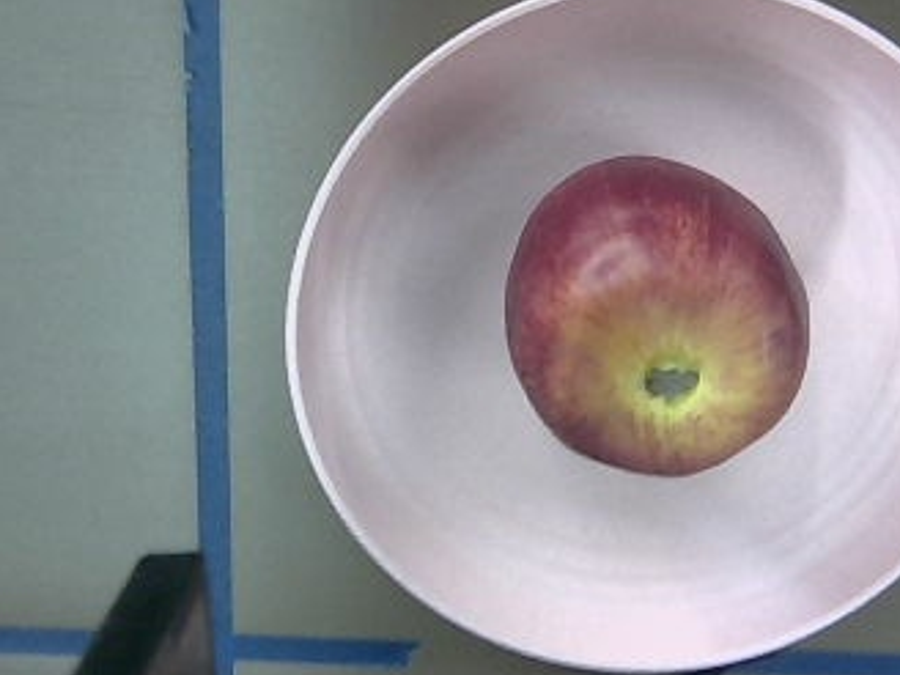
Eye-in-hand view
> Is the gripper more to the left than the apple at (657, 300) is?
yes
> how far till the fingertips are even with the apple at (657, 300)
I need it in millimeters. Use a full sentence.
The approach depth from the fingertips to the apple at (657, 300) is about 129 millimeters.
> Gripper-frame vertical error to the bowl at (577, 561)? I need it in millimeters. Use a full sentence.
The gripper's vertical error to the bowl at (577, 561), expressed in its own frame, is 89 millimeters down.
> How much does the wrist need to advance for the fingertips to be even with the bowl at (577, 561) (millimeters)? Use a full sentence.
Only counting the approach direction, the bowl at (577, 561) is forward of the fingertip plane by 205 millimeters.
